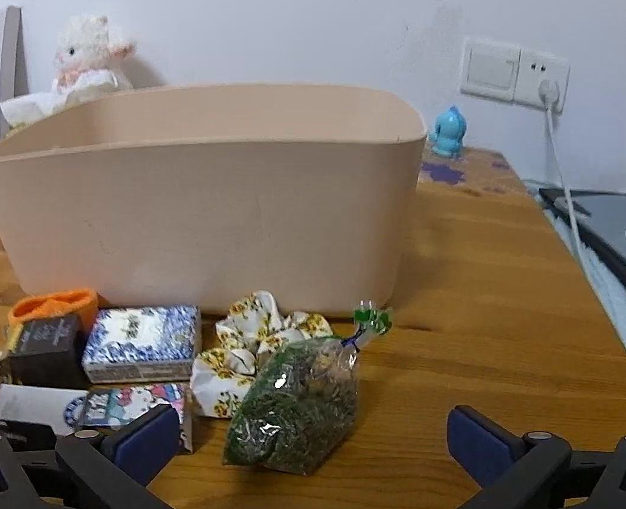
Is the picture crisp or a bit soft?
A bit soft and grainy
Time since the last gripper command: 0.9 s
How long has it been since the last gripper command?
It has been 0.9 s since the last gripper command.
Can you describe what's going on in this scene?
A wooden table holds a large beige bin with several small items in front of it, including little boxes, a floral scrunchie and a clear bag of something dark green. A plush toy and a small blue figurine sit behind, near a pale wall with a switch and a plugged-in socket. Dark gripper fingers reach in from the bottom of the view.
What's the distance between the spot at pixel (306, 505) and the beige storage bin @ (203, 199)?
Close to 6.0 inches.
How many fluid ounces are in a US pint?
16 fluid ounces
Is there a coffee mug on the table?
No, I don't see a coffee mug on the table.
